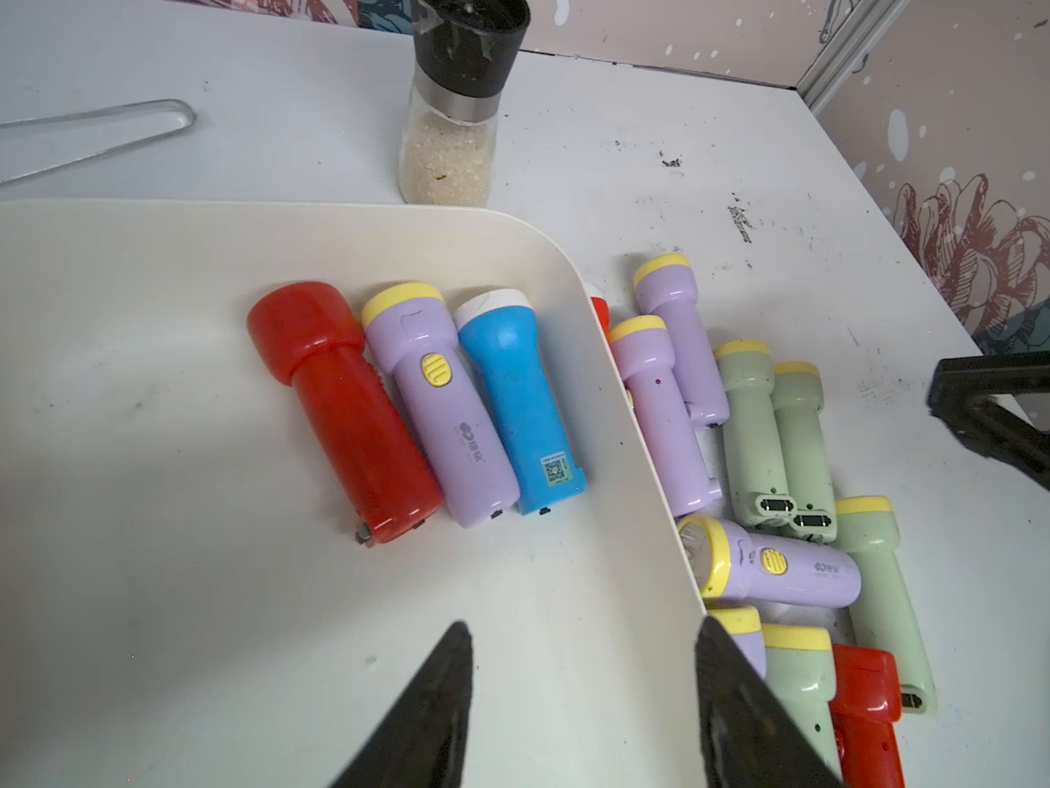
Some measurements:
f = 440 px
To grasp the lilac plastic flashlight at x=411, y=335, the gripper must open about 3.4 cm.
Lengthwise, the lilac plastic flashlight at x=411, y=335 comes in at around 12.0 cm.
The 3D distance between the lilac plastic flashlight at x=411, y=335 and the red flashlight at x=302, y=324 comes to 4.8 cm.
